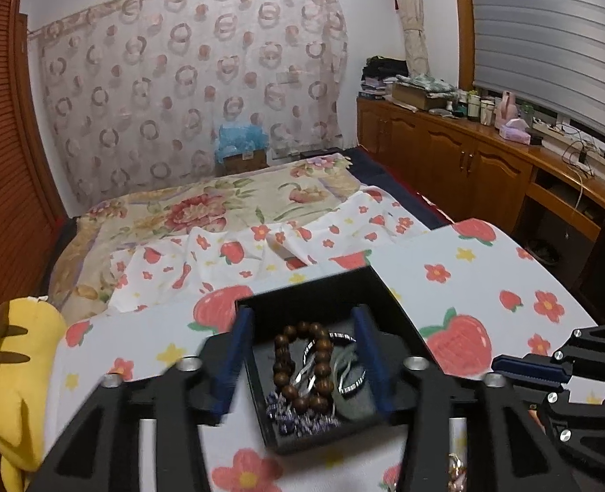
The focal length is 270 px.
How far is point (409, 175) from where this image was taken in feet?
5.671

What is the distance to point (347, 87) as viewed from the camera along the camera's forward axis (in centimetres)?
191.4

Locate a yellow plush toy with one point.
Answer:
[12, 377]

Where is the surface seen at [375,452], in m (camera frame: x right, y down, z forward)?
(0.057, 0.160, 0.161)

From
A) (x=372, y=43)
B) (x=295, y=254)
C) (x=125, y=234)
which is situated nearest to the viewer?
(x=295, y=254)

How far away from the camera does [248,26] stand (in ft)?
4.615

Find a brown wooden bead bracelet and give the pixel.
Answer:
(302,368)

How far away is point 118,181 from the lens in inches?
65.49

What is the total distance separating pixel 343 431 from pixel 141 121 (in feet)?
6.688

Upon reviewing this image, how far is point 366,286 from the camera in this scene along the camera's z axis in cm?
25.0

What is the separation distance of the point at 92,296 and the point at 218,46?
172.0cm

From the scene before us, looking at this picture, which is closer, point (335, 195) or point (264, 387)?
point (264, 387)

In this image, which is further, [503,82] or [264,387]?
[503,82]

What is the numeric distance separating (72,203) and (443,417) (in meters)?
2.436

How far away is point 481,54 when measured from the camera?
1186 millimetres

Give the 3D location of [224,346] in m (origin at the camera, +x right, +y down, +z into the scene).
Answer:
(-0.027, 0.035, 0.088)

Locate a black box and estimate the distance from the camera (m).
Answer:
(326, 297), 0.247 m

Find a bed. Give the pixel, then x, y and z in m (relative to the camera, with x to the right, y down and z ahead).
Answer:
[215,208], at (-0.350, -0.150, 1.055)

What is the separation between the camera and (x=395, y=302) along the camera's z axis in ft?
0.690

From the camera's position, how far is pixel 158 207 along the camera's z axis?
110.4 centimetres

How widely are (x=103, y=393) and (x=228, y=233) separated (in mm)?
833
